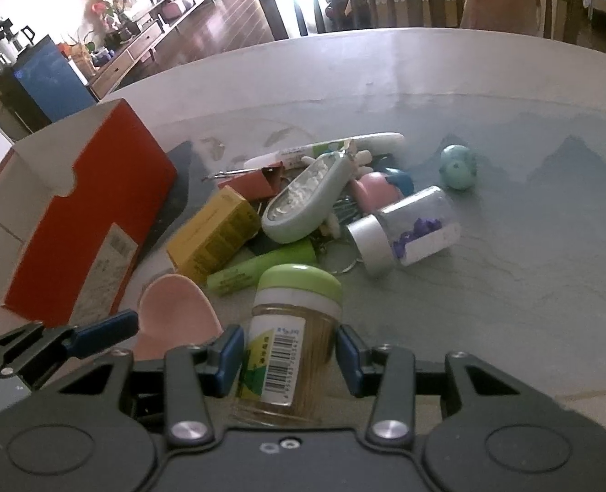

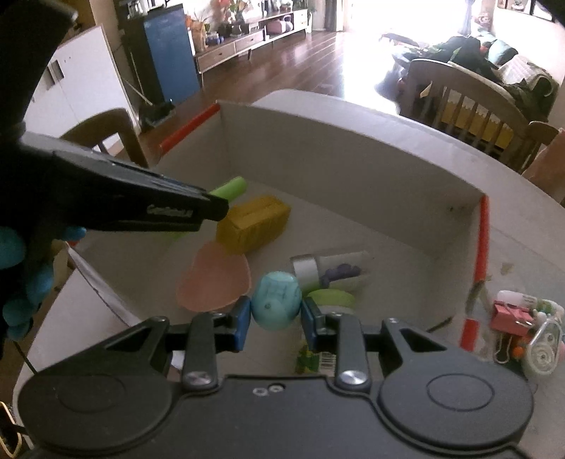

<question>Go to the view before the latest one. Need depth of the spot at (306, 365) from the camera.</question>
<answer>124mm</answer>
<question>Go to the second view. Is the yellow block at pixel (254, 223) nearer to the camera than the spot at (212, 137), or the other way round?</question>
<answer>the yellow block at pixel (254, 223)</answer>
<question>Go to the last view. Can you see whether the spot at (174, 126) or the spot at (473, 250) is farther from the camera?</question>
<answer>the spot at (174, 126)</answer>
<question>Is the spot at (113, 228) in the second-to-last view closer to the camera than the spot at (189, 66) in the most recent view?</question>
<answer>yep</answer>
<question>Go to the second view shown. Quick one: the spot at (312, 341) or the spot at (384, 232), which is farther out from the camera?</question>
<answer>the spot at (384, 232)</answer>
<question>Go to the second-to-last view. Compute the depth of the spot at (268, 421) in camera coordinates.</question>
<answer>114mm</answer>
